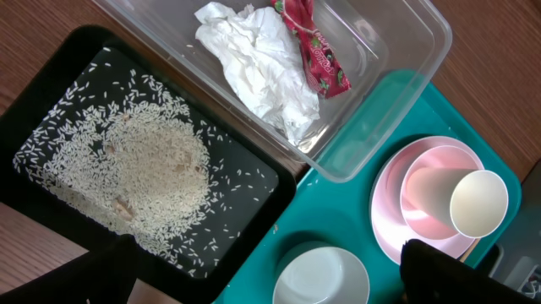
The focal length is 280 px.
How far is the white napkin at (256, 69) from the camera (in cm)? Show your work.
Physical size ≈ 8.8 cm
Edges: (232, 87), (297, 41)
Apparent size = √((297 - 232)² + (87 - 41)²) = 80 px
Distance = focal length · physical size / apparent size = 280 · 8.8 / 80 = 30.8 cm
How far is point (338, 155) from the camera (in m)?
0.304
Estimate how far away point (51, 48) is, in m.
0.279
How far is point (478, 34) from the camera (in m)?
0.385
